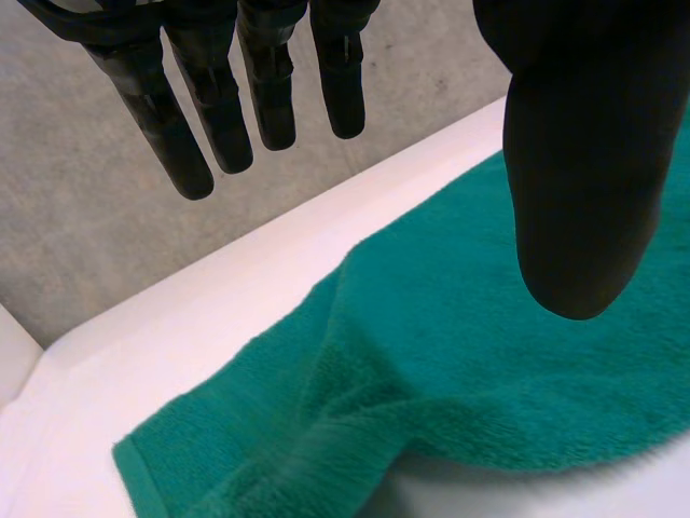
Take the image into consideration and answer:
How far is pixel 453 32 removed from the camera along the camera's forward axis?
0.738 metres

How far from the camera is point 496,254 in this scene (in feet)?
1.067

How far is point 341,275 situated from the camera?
1.249 feet

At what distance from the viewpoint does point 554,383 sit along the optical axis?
195 mm

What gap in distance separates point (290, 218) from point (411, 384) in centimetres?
46.5

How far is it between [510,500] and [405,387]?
0.080 meters

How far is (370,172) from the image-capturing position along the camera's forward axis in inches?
28.17

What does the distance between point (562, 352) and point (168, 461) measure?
25.2 cm

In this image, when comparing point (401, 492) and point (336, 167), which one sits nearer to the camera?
point (401, 492)

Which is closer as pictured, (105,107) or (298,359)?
(298,359)

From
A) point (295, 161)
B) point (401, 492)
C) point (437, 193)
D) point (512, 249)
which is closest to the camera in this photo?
point (401, 492)

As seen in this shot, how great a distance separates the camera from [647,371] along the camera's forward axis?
0.188 metres

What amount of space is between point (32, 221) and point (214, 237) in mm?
239

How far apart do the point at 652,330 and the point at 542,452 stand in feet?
0.294

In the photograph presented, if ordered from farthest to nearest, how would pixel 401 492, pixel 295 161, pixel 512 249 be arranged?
1. pixel 295 161
2. pixel 512 249
3. pixel 401 492

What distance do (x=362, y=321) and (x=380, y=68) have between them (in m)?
0.542

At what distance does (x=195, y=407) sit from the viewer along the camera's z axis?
315 millimetres

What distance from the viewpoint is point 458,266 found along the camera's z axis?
330 mm

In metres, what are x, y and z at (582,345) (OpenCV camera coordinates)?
(0.121, 0.043, 0.215)

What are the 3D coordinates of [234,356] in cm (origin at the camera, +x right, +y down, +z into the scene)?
(-9.3, 7.8, 35.1)

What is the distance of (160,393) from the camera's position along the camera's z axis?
0.367m

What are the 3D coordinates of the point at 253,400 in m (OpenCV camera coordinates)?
(-0.064, 0.096, 0.294)

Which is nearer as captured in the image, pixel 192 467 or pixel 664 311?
pixel 664 311
